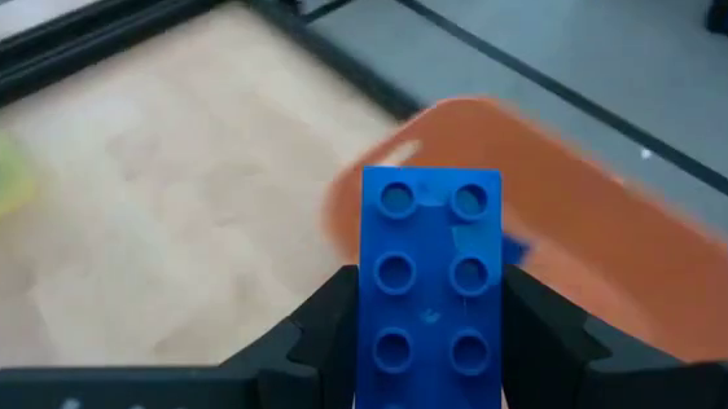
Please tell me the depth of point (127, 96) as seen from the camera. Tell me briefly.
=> The camera is 0.380 m from point (127, 96).
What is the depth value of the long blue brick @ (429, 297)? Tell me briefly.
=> Approximately 0.081 m.
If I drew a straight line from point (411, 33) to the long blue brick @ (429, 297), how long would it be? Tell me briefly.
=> Estimated: 1.889 m.
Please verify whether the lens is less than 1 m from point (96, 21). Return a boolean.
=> true
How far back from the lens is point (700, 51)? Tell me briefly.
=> 1.708 m.
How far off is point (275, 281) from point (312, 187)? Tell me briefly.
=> That's roughly 0.079 m.
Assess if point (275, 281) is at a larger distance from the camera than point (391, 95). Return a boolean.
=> false
